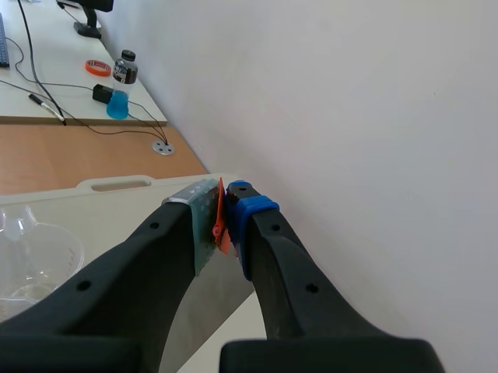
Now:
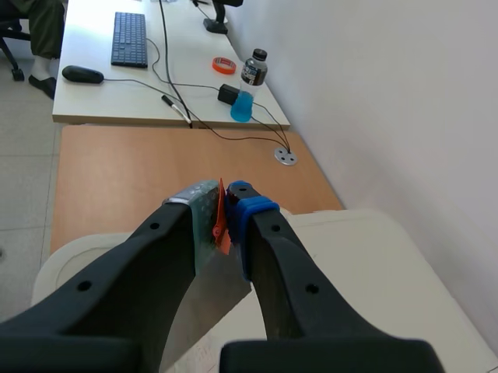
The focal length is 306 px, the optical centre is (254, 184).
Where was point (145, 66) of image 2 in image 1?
[6, 65]
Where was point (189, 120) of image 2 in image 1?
[62, 118]
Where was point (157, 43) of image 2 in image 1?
[19, 43]
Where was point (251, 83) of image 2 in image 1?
[123, 81]
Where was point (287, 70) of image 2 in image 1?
[160, 72]
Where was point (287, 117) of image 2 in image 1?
[164, 114]
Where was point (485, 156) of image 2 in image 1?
[302, 127]
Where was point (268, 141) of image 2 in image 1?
[145, 133]
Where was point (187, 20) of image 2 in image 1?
[54, 23]
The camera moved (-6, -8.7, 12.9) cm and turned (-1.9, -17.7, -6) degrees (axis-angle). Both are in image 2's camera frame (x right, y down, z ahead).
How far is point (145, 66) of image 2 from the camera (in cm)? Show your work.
Match in image 1: (6, 65)
Lens distortion: small
Without the rotation = (6, 65) rotated by (1.9, 17.7, 6) degrees = (144, 57)
Parallax in y = 57 - 66 = -9 px, too small to triangulate
Depth ≈ 99.5 cm
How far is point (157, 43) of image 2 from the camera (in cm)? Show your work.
Match in image 1: (19, 43)
Lens distortion: small
Without the rotation = (19, 43) rotated by (1.9, 17.7, 6) degrees = (155, 37)
Parallax in y = 37 - 43 = -6 px, too small to triangulate
Depth ≈ 113.1 cm
